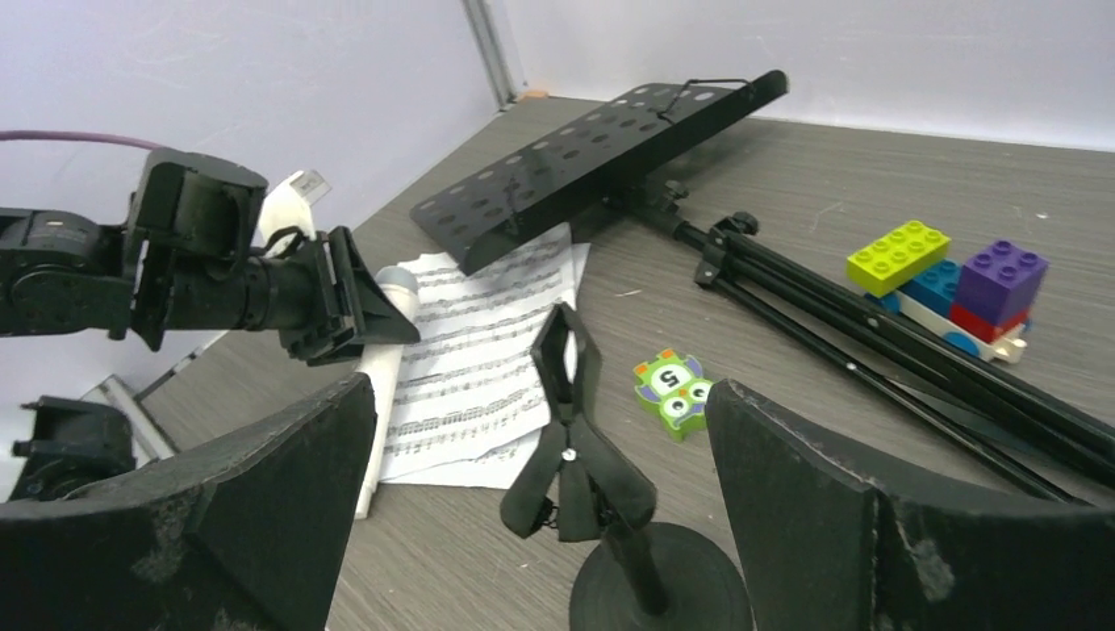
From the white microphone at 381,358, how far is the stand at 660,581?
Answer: Roughly 30.3 cm.
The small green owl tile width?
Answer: It's about 4.8 cm across.
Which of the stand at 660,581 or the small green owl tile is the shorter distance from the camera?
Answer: I'd say the stand.
